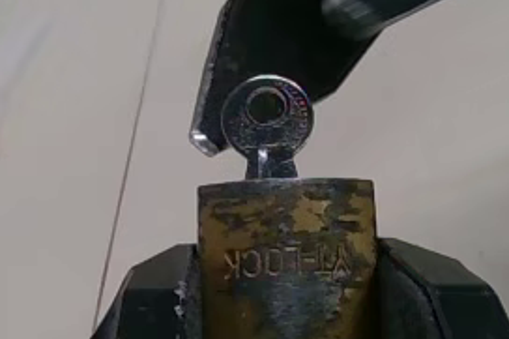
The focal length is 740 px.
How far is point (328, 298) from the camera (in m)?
0.093
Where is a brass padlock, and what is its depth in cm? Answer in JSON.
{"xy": [285, 242], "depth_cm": 9.4}
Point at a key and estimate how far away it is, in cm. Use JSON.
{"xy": [268, 111], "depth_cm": 10.8}
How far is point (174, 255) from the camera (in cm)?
9.2
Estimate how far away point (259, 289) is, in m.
0.094
